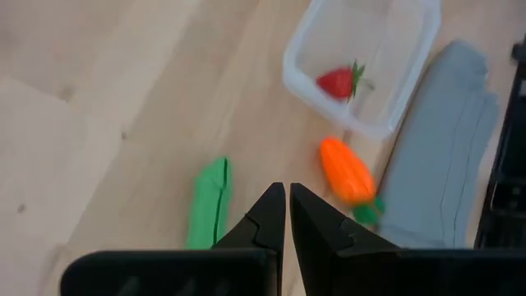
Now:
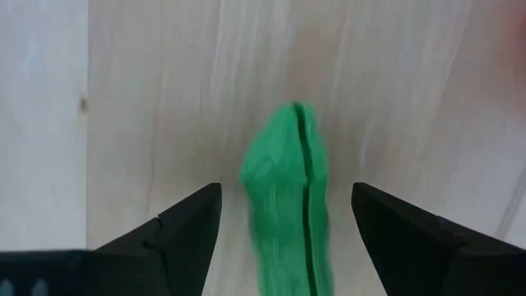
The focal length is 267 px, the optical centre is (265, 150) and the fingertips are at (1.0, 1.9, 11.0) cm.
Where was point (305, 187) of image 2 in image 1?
[221, 189]
